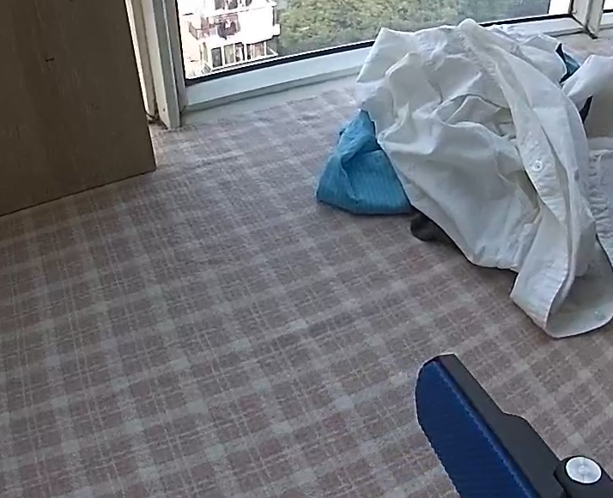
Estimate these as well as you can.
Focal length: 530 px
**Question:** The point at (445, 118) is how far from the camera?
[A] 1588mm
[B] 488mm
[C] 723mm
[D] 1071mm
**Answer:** B

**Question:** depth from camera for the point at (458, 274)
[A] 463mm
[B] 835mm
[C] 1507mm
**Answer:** A

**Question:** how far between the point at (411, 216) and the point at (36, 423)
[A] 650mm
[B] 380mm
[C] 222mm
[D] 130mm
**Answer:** B

